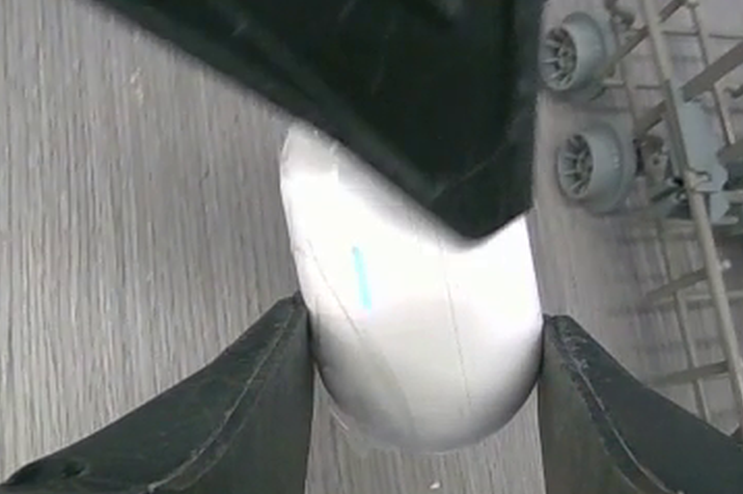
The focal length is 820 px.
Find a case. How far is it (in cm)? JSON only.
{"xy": [407, 312], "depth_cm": 12.8}
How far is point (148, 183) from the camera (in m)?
0.279
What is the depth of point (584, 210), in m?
0.330
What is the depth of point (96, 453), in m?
0.081
